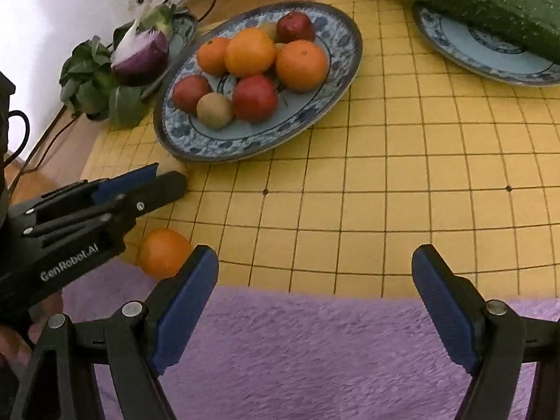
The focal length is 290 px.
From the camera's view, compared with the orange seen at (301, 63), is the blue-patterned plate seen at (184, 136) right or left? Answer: Left
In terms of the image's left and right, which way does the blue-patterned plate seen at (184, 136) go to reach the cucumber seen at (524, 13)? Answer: Right
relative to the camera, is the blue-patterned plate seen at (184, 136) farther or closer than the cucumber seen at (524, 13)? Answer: Farther
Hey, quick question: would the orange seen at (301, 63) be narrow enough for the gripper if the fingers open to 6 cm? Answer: Yes
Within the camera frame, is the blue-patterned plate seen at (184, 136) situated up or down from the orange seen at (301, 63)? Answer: Down
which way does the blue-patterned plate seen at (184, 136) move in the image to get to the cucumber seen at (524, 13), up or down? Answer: Up
